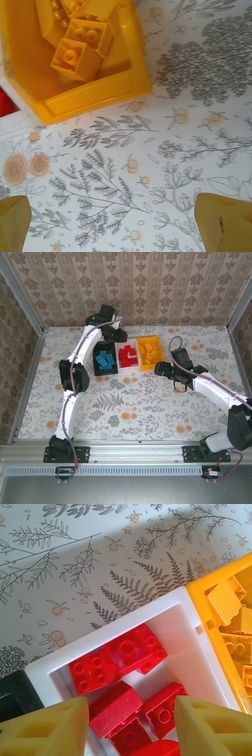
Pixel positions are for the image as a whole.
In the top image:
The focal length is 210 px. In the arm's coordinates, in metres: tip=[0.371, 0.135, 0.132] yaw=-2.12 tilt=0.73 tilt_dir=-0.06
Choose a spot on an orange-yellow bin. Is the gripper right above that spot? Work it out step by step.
Orange-yellow bin: pixel (93, 97)
Where the gripper would land: (159, 182)
Error right in the picture: about -0.050 m
Error up in the picture: about 0.081 m
Picture right, in the arm's axes = (cos(yaw), sin(yaw)) = (cos(-2.12), sin(-2.12)) = (-0.522, -0.853)
Picture up, in the arm's axes = (-sin(yaw), cos(yaw)) = (0.853, -0.522)
Move = error right * picture right + error up * picture up = -0.050 * (-0.522, -0.853) + 0.081 * (0.853, -0.522) = (0.095, 0.000) m
New position = tip + move = (0.371, 0.135) + (0.095, 0.000) = (0.466, 0.135) m
Length of the move = sqrt(0.095^2 + 0.000^2) = 0.095 m
Lined up (within 0.02 m)? 0.095 >= 0.02, so no
